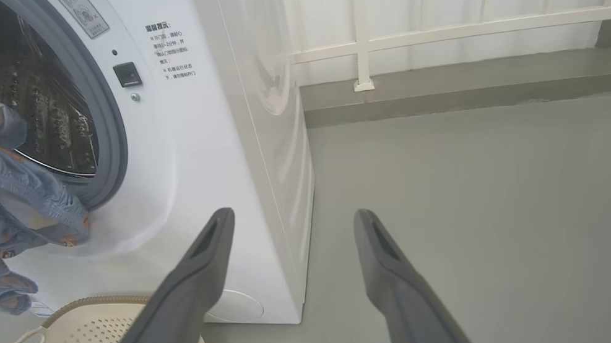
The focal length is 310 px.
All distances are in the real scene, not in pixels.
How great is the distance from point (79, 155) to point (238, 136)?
31.1 cm

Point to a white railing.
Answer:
(477, 27)

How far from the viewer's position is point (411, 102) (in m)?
0.977

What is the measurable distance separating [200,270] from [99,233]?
43.8 centimetres

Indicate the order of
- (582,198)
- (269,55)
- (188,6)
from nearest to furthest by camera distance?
(188,6), (269,55), (582,198)

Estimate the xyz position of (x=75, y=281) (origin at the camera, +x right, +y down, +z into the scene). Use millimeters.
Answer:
(-379, 182, 474)

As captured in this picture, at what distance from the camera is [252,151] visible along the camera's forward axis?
1.040 ft

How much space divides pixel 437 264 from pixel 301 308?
0.251 meters

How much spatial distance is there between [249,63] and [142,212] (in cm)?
23.4

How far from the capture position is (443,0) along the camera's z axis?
93.2cm

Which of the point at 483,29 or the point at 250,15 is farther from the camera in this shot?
the point at 483,29

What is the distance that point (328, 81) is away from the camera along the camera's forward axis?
112.3cm

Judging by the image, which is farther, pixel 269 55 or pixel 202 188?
pixel 269 55

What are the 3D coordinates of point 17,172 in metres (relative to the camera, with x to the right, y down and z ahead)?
(-0.298, 0.002, 0.289)

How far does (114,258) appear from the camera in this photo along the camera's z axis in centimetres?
42.5

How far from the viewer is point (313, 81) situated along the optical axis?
1.126 m

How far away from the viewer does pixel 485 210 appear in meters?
0.630

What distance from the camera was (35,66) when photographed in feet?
1.303
